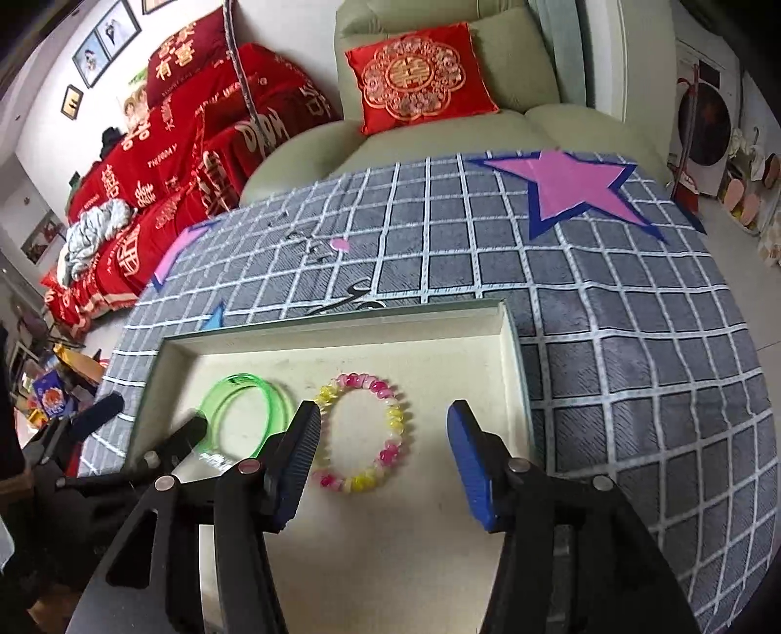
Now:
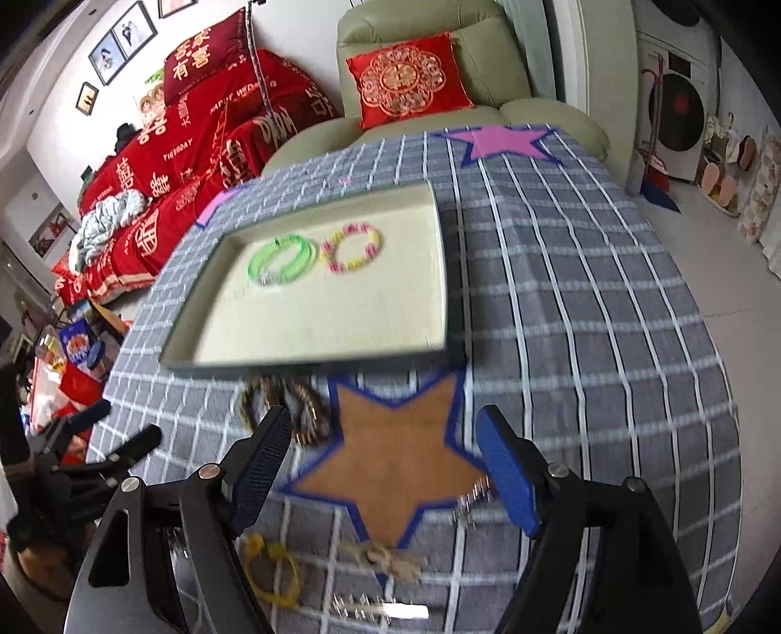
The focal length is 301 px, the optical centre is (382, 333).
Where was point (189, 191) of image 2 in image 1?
[169, 207]
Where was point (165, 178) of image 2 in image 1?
[150, 187]
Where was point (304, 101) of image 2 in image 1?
[299, 100]
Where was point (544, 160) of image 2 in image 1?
[639, 228]
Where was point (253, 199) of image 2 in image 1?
[215, 252]
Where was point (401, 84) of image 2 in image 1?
[412, 81]
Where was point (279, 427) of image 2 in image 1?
on the gripper
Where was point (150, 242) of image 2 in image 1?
[132, 262]
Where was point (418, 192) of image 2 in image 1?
[476, 316]
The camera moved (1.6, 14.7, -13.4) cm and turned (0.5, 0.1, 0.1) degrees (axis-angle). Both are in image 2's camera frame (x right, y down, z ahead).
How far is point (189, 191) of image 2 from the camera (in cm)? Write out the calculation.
Match in image 1: (169, 207)
Lens distortion: too large to triangulate
Estimated depth ≈ 105.1 cm
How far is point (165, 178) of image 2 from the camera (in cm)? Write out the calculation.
Match in image 1: (150, 187)
Lens distortion: too large to triangulate
Estimated depth ≈ 138.3 cm
